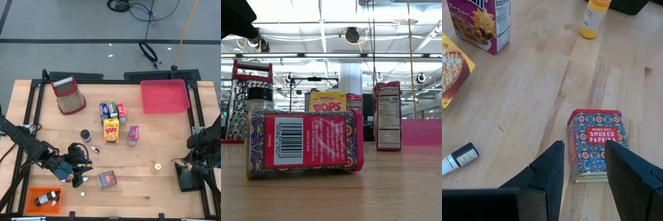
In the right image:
Prompt: For a student exercise: find the displacement, in the gripper frame, from the fingertips to the small dropper bottle at (457, 159). Answer in centimetres.
Response: That's 12.5 cm left, 6.4 cm down and 8.5 cm forward.

Prompt: Is the red patterned paprika tin at (597, 144) less than 20 cm from the gripper's fingertips?
Response: Yes

